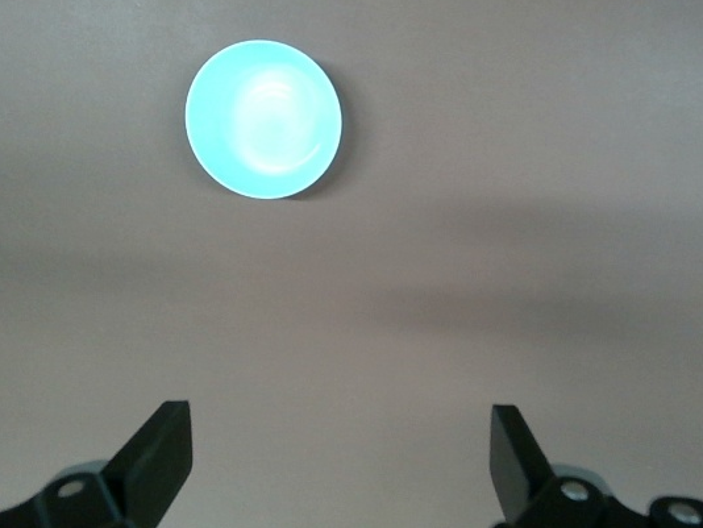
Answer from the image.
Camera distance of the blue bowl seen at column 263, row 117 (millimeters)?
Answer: Approximately 425 millimeters.
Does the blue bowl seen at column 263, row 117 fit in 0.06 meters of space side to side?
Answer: Nope.
